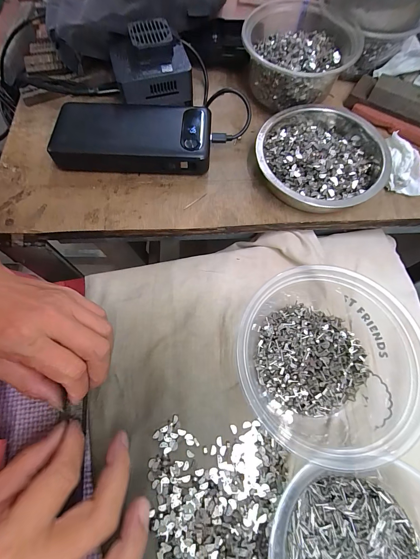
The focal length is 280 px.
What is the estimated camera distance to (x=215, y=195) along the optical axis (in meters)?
0.271

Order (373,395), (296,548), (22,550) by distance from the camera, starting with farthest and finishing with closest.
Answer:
1. (373,395)
2. (296,548)
3. (22,550)

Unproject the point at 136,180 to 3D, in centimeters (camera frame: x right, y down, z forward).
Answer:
(-7.5, -10.1, 27.7)

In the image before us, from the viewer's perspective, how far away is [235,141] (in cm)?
29.3

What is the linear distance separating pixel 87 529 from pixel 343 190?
310 mm

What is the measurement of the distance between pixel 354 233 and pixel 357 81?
0.591 ft

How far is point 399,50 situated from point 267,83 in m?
0.159

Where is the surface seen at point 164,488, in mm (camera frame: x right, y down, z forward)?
(-34, 155, 206)

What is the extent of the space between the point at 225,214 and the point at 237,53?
0.648 ft

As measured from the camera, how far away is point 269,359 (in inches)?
9.42

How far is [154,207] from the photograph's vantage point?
10.44 inches

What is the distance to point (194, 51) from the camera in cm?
30.7

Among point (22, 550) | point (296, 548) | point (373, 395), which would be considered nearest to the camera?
point (22, 550)

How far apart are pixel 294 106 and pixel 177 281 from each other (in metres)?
0.216

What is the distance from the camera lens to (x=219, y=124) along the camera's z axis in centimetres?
31.0

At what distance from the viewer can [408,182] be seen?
256 millimetres

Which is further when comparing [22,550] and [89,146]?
[89,146]

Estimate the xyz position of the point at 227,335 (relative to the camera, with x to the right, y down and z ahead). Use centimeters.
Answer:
(1.6, 4.9, 24.6)

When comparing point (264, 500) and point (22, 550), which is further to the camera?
point (264, 500)

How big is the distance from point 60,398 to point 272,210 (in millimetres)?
241

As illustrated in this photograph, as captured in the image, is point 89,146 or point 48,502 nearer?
point 48,502

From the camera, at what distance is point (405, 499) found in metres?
0.218

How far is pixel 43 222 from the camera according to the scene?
0.258 m
